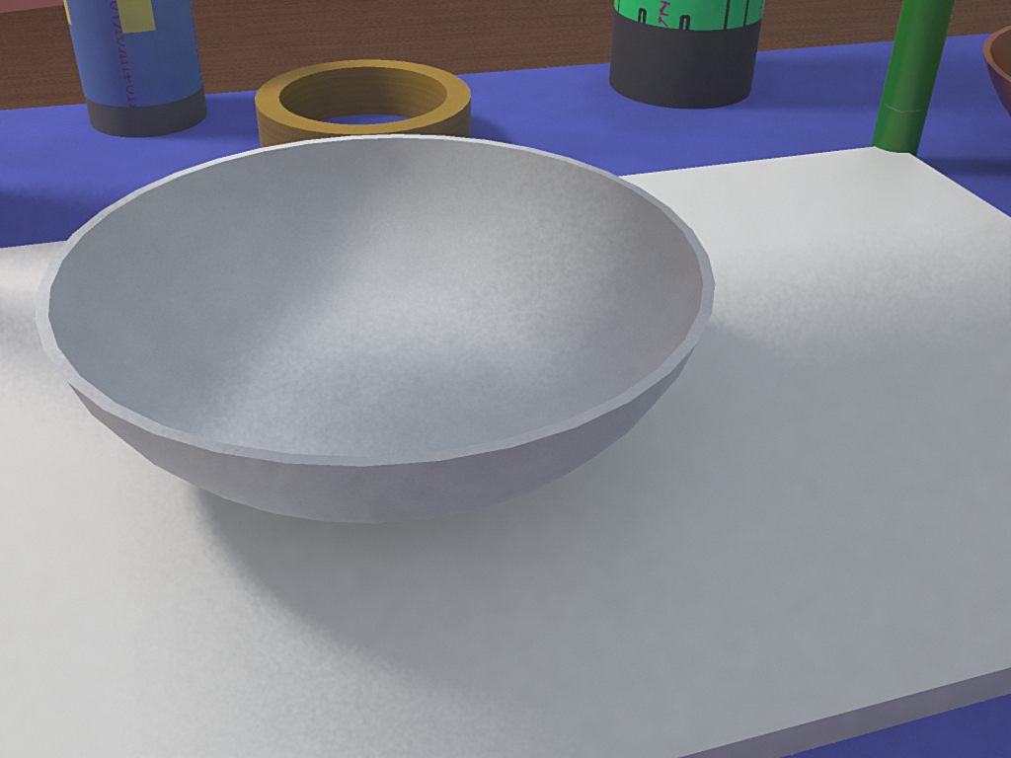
[INFO] the bowl at x=376, y=322 vs the spot at pixel x=104, y=686 nearer: The spot at pixel x=104, y=686.
[INFO] camera-to-spot at pixel x=867, y=661 distance: 23 centimetres.
[INFO] the spot at pixel x=237, y=277 camera depth: 33 centimetres.
[INFO] the spot at pixel x=730, y=701 compared to the spot at pixel x=738, y=500, nearer: The spot at pixel x=730, y=701.
[INFO] depth to the spot at pixel x=974, y=329: 35 centimetres.
[INFO] depth at the spot at pixel x=827, y=590: 25 centimetres.
[INFO] 3D dist the spot at pixel x=867, y=661 to the bowl at x=376, y=322: 18 centimetres.
[INFO] measured distance the spot at pixel x=104, y=686 to the spot at pixel x=974, y=329: 28 centimetres.
